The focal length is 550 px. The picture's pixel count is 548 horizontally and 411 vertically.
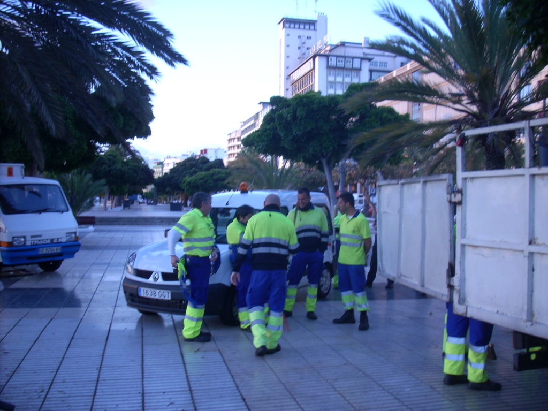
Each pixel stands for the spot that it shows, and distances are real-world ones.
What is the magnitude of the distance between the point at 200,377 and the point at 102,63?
5.61m

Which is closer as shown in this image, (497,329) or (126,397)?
(126,397)

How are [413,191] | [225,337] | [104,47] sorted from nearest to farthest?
[413,191]
[225,337]
[104,47]

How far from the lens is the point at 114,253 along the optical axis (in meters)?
16.1

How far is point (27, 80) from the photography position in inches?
304

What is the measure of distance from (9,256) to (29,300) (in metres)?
2.39

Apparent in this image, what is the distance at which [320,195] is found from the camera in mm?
9750

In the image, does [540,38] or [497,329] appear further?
[497,329]

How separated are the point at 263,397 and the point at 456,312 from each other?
6.10ft

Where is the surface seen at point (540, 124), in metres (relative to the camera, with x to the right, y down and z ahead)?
(1.90, -0.58, 3.90)

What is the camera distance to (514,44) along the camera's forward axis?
28.1 feet

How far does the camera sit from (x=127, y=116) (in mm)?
15391

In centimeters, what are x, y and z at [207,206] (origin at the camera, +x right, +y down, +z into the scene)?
(-82, 1, 681)

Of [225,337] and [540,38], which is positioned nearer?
[540,38]

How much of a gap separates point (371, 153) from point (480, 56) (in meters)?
2.50

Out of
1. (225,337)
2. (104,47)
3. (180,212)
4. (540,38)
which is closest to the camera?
(540,38)

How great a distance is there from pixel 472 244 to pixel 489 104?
5325 millimetres

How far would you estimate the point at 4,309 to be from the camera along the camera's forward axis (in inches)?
331

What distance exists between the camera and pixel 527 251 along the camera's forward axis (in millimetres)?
3848

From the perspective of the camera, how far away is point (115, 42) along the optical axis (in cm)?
880

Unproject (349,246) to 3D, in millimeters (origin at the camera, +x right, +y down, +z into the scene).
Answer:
(1020, 556, 7406)

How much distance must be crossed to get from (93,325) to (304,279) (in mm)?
3364

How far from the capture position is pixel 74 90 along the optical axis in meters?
8.74
